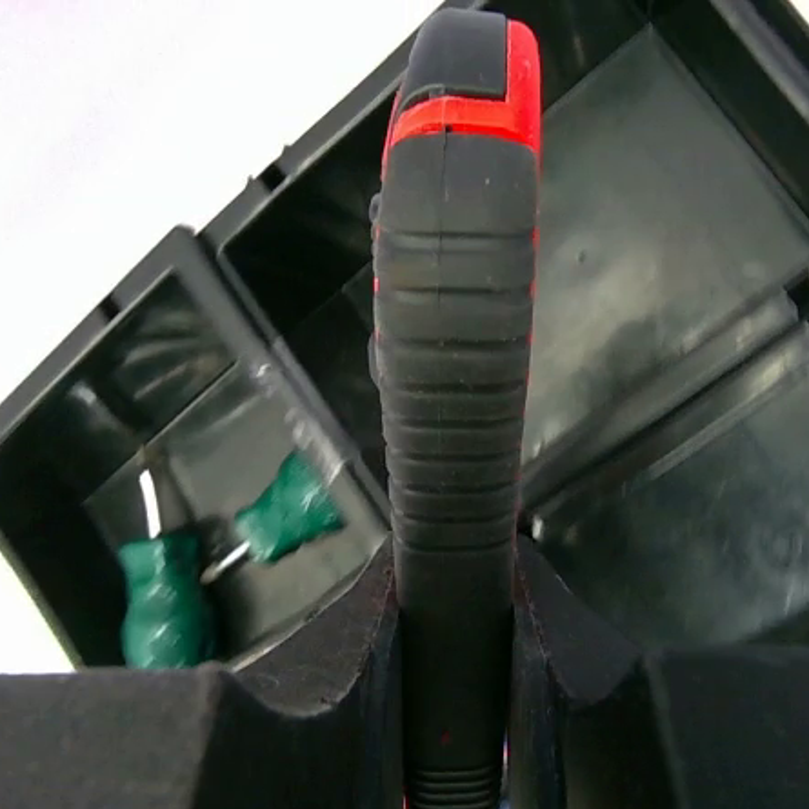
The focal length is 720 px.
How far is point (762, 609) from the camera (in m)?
0.241
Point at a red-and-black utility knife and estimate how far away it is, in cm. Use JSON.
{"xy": [455, 231], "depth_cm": 7.2}
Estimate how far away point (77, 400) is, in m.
0.231
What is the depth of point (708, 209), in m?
0.239
